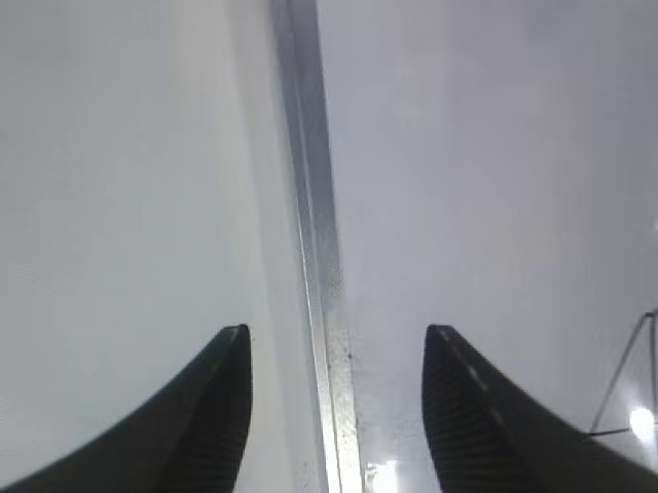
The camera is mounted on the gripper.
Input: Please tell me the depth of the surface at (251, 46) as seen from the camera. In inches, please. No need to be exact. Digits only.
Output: 7
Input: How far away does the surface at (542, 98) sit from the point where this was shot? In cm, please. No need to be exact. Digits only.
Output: 20
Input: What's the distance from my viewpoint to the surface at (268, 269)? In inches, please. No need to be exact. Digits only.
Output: 8
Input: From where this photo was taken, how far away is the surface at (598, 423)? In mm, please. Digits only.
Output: 245
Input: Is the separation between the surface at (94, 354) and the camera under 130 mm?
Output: No.
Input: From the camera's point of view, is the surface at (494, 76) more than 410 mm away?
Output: No.
